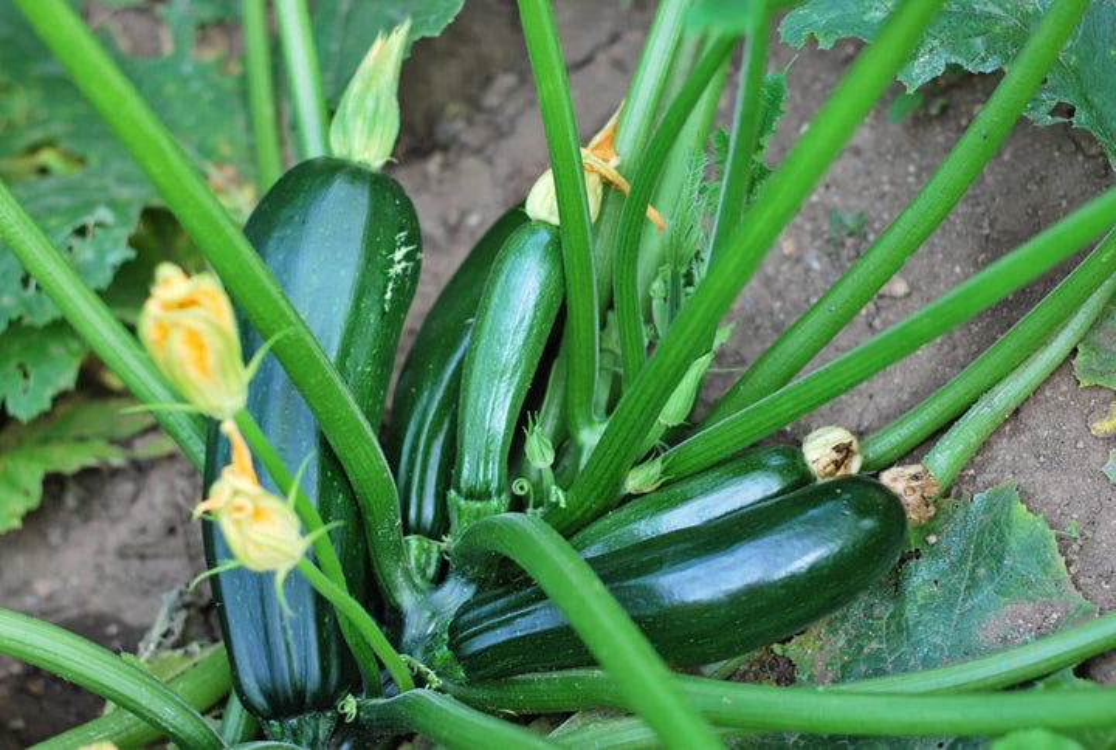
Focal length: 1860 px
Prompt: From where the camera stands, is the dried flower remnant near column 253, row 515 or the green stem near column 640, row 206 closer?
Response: The dried flower remnant

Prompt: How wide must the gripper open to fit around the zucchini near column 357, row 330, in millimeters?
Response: 68 mm

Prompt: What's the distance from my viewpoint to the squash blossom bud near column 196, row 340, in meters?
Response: 0.562 m

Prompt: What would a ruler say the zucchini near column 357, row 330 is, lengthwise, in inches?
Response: 9.4 in

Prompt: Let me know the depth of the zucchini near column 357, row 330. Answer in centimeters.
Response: 77.5 cm

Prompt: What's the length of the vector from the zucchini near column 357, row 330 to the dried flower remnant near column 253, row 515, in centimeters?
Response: 21.0 cm

